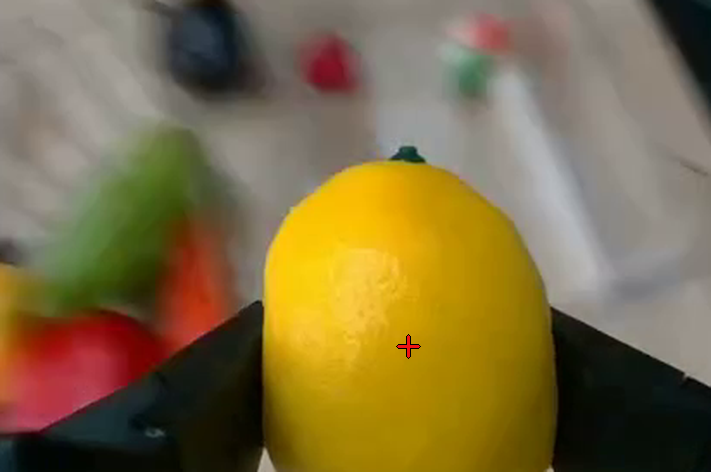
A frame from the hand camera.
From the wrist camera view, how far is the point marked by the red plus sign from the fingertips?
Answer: Something like 3.2 cm.
